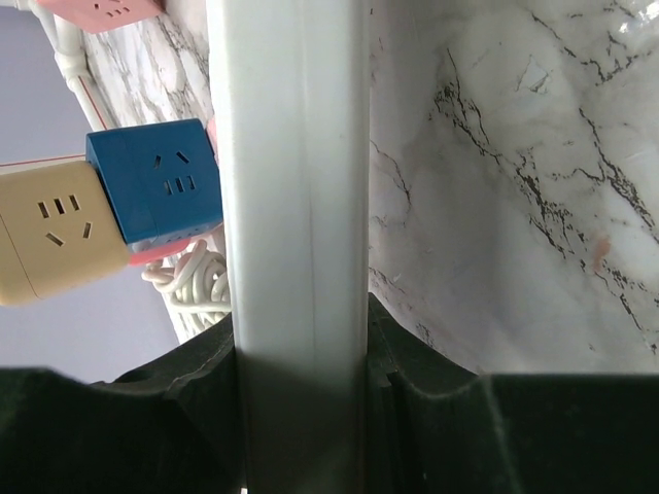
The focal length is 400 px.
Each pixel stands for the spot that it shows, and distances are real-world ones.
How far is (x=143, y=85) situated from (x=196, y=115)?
0.428 ft

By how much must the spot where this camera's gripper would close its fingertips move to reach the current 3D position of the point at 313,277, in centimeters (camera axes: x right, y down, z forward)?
(0.2, -1.3, -6.4)

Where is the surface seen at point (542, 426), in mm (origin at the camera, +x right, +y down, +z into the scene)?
(16, 14, 31)

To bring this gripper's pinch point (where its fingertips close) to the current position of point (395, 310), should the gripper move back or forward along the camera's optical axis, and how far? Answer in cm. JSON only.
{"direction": "forward", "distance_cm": 3.6}

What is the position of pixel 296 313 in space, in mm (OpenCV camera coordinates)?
(-8, 13, 86)

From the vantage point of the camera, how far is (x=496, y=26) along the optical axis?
0.114 meters

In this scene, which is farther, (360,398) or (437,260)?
(437,260)

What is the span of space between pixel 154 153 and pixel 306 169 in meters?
0.166

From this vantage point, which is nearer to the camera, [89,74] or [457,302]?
[457,302]

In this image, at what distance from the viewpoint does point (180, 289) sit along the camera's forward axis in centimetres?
30.8

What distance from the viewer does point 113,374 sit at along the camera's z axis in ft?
1.912

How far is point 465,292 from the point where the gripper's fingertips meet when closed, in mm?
56

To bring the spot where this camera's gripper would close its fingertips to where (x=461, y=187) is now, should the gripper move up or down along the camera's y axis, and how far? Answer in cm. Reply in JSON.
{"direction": "up", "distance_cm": 4.1}

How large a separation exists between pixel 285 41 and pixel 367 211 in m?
0.036

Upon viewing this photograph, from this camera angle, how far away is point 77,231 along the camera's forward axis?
0.191 m

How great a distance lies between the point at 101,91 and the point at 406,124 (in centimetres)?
56.1

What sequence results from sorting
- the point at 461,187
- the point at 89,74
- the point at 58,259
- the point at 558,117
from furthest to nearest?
the point at 89,74 > the point at 58,259 > the point at 461,187 > the point at 558,117

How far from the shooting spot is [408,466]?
62 millimetres

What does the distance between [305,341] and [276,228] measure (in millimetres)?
25

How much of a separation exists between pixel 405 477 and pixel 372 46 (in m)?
0.144

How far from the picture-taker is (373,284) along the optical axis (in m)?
0.194

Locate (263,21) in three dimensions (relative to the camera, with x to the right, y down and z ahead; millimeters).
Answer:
(-13, -42, 73)

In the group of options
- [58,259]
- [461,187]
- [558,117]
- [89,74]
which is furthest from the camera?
[89,74]

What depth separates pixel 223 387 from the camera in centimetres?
8.3

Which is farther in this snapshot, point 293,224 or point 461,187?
point 461,187

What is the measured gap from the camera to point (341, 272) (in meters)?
0.085

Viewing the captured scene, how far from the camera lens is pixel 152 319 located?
0.628 meters
